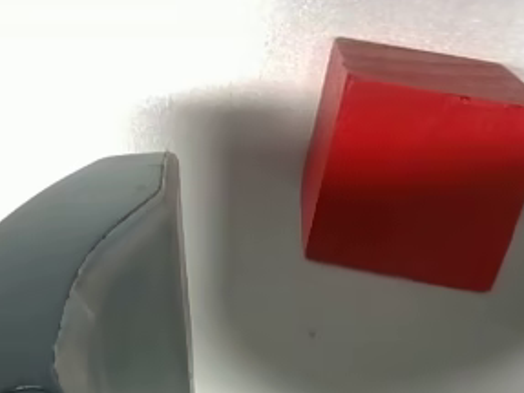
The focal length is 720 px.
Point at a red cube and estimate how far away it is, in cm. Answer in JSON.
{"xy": [428, 147], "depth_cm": 13.7}
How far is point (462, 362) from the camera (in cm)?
20.2
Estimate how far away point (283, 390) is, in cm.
21.6
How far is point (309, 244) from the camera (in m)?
0.150
